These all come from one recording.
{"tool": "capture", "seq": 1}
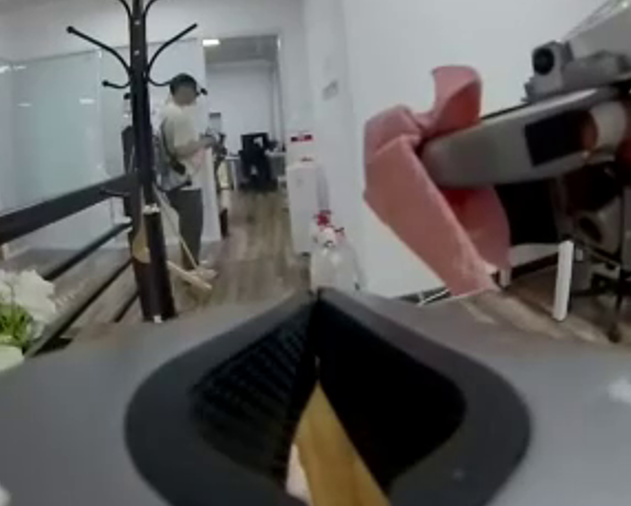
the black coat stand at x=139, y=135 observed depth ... 0.86 m
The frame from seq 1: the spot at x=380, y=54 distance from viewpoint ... 1.66 m
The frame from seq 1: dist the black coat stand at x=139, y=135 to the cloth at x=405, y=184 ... 0.96 m
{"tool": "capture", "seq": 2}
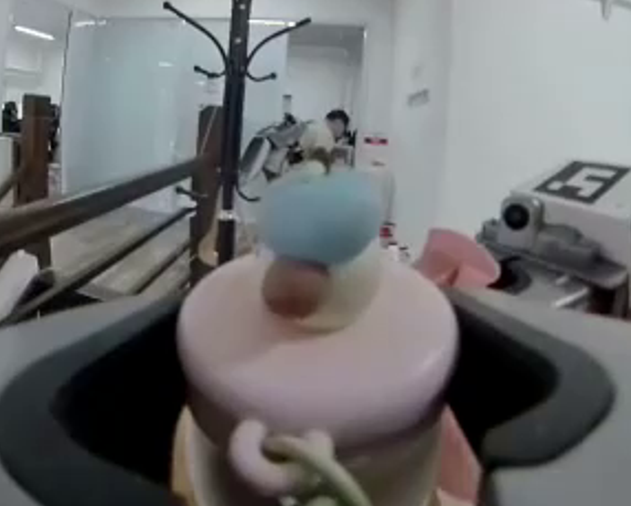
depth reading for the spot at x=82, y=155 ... 3.59 m
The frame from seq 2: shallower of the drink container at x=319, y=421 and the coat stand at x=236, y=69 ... the drink container
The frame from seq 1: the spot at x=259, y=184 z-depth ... 5.56 m
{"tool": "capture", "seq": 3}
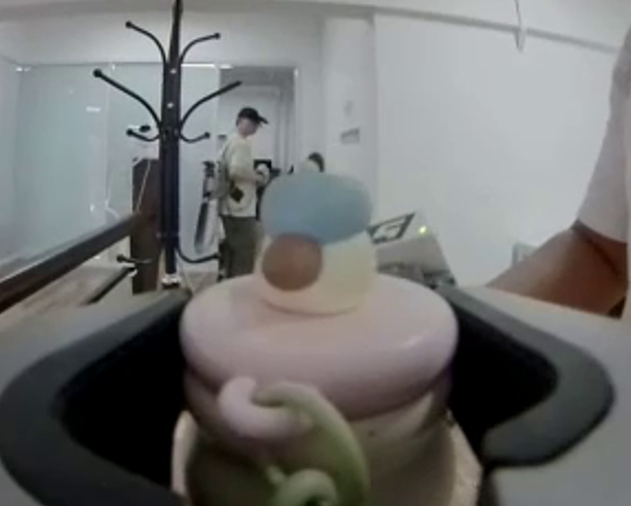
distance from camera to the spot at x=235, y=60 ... 3.13 m
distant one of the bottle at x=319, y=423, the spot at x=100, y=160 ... the spot at x=100, y=160
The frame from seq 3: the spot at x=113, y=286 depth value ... 1.27 m
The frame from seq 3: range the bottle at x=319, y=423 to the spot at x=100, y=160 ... 4.16 m
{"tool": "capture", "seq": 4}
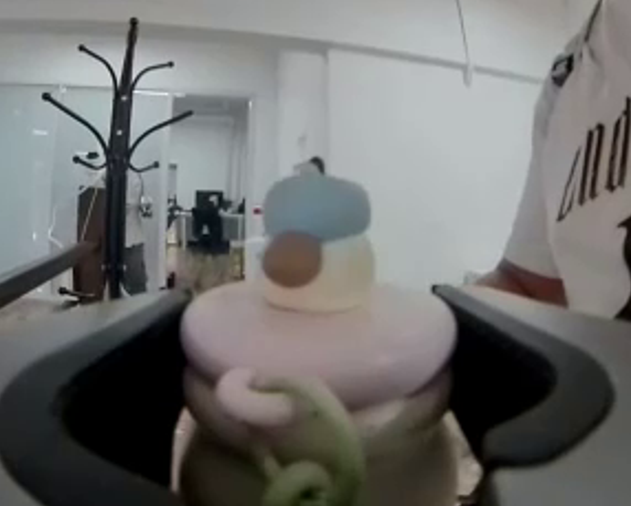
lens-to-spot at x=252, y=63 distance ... 3.27 m
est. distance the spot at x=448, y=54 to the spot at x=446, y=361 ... 2.39 m
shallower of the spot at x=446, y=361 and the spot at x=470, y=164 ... the spot at x=446, y=361
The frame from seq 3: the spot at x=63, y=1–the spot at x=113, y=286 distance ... 1.63 m
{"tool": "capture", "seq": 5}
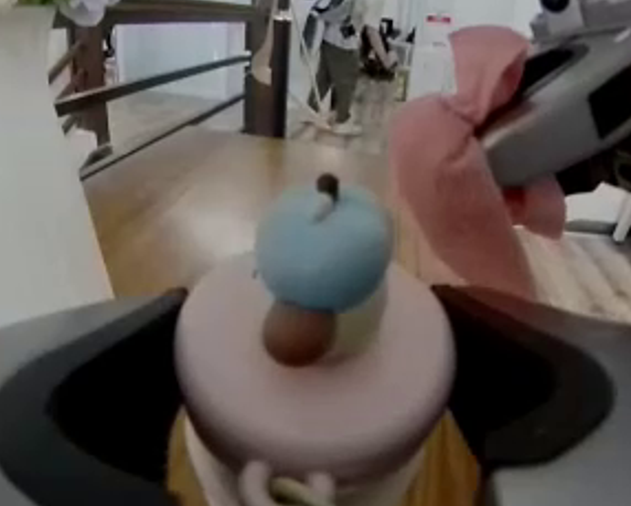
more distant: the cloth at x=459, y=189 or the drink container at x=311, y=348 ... the cloth
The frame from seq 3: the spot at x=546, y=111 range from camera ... 1.88 m
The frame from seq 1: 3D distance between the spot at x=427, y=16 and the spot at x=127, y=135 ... 1.95 m
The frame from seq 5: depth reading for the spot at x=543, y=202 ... 0.12 m
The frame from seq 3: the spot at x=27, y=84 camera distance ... 2.88 m
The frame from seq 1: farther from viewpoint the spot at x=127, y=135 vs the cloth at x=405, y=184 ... the spot at x=127, y=135
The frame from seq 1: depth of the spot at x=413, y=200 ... 0.13 m
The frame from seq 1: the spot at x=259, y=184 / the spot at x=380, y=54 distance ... 4.12 m
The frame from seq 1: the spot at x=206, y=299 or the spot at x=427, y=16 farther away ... the spot at x=206, y=299
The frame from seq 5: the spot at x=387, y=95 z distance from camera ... 4.54 m
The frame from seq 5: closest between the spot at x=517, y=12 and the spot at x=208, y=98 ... the spot at x=517, y=12
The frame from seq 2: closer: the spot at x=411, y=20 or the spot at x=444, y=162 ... the spot at x=444, y=162
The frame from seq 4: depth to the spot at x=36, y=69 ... 2.62 m
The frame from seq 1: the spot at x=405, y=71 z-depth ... 1.72 m
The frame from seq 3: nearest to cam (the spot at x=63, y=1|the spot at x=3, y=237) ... the spot at x=63, y=1
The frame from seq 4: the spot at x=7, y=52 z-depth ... 2.44 m
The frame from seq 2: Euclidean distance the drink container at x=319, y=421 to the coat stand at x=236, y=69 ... 0.86 m
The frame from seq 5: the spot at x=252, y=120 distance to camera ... 1.42 m
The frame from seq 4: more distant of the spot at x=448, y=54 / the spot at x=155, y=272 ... the spot at x=155, y=272
